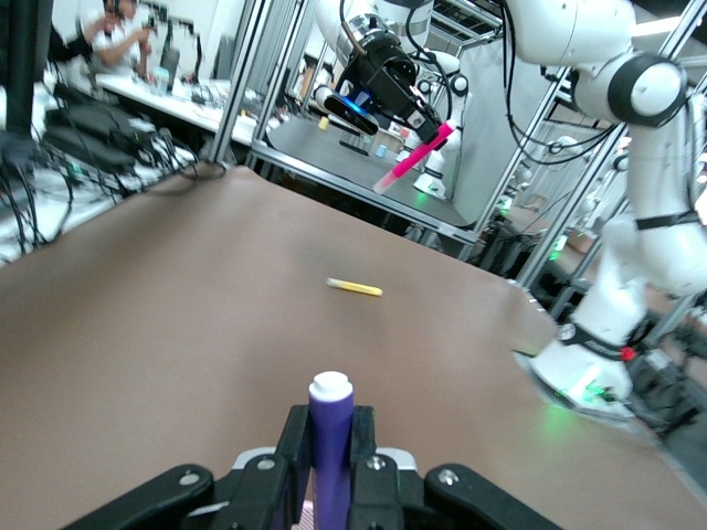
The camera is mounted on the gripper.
1. Give me the depth of the purple pen. [mm] Format: JSON
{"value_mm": 147}
2. What's the depth to pixel (228,501) (mm)? Format: JSON
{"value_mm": 106}
3. What's the distance between pixel (465,434) and pixel (34,162) (mm)? Format: JSON
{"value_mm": 930}
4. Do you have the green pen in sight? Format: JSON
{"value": false}
